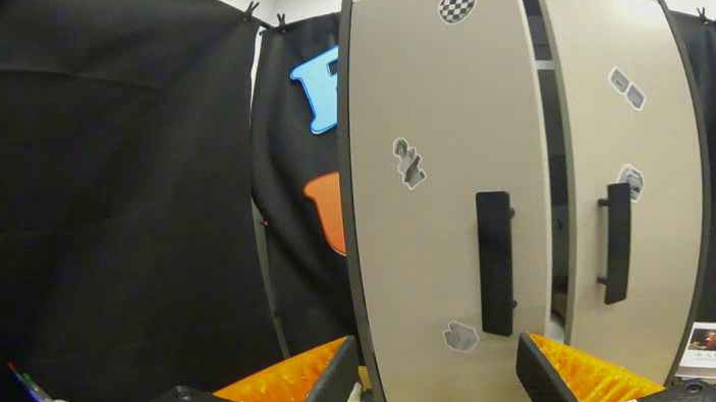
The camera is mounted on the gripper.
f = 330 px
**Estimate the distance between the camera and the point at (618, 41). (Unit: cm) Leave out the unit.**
24.3

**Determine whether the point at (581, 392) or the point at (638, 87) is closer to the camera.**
point at (581, 392)

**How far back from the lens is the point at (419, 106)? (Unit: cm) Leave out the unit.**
34.1

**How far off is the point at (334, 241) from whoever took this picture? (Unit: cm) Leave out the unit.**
105.9

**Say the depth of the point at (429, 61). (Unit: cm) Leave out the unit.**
32.5

